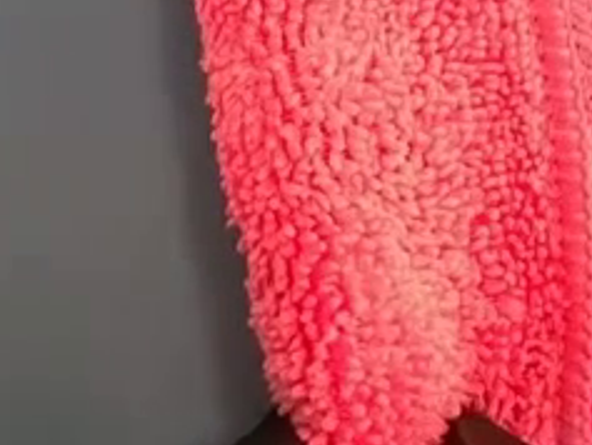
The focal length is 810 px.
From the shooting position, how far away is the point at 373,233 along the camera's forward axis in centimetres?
10.4

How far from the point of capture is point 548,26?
12.1cm

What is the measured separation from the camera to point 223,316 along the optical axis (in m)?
0.109

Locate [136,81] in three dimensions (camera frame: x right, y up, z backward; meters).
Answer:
(-0.022, 0.019, -0.113)

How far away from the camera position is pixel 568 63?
0.120 metres

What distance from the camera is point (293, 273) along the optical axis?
0.100m

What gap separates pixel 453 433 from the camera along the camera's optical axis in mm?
96

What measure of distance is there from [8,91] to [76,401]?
0.042 metres

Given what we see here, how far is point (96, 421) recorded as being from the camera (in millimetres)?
102

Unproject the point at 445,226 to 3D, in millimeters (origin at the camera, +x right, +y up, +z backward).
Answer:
(20, -1, -109)

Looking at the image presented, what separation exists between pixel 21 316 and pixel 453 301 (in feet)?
0.184

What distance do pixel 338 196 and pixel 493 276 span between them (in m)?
0.024

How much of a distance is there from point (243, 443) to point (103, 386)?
0.91 inches

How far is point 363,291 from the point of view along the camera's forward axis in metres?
0.100

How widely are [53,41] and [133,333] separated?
0.134ft

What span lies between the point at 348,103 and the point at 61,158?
0.127 ft

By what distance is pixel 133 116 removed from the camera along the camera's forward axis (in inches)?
4.41

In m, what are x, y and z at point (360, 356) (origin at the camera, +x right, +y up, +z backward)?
(0.008, -0.016, -0.096)
